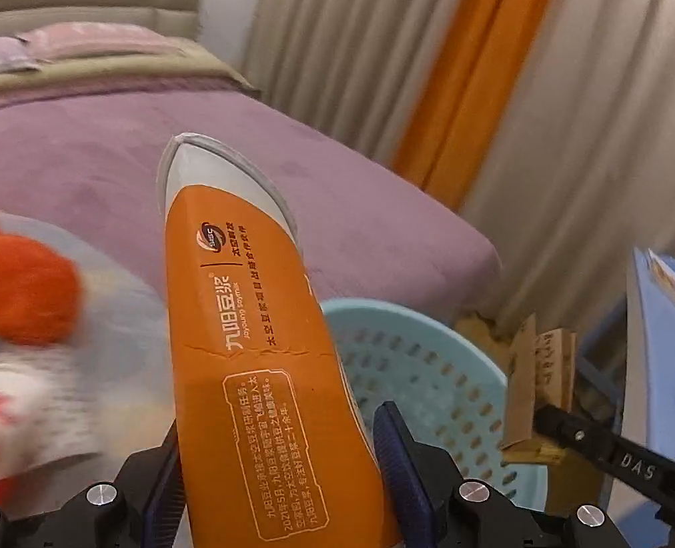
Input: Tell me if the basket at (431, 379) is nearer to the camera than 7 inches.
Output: No
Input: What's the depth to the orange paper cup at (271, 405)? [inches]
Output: About 3.7 inches
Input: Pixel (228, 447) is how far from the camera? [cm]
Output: About 8.6 centimeters
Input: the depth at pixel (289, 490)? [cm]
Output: About 8.1 centimeters
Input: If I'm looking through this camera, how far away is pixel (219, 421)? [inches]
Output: About 3.5 inches
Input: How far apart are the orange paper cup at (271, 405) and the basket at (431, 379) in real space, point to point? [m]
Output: About 0.352 meters
